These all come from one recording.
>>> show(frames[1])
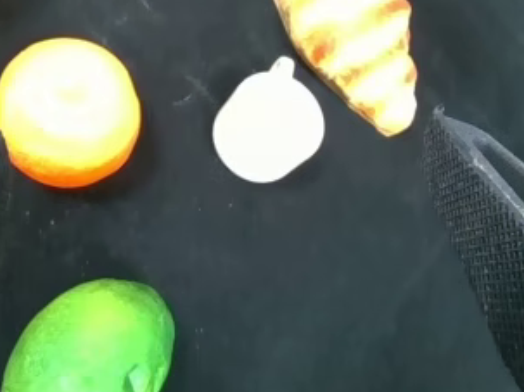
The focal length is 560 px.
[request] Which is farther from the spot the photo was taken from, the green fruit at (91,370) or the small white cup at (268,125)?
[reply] the small white cup
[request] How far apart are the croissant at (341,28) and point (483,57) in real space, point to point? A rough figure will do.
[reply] 157 mm
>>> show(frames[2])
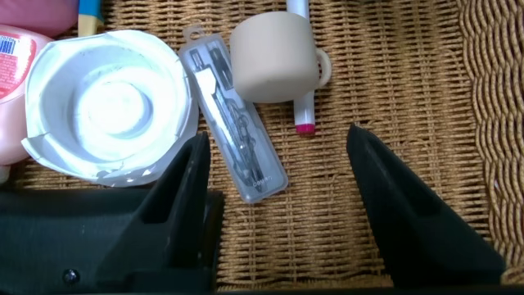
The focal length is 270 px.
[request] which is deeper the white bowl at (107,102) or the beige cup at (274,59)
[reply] the white bowl
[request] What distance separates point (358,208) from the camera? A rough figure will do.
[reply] 199 mm
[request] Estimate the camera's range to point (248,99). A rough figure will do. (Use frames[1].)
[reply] 305 mm
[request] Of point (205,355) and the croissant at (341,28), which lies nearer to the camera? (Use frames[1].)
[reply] point (205,355)
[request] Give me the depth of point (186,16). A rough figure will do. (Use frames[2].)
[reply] 209 mm
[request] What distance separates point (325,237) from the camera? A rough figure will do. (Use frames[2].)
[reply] 196 mm
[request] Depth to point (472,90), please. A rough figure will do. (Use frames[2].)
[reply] 202 mm
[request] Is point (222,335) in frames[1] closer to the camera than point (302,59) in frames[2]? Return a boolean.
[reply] false
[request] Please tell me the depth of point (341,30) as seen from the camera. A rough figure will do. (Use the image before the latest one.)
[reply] 349 mm
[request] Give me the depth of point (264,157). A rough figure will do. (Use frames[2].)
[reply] 189 mm
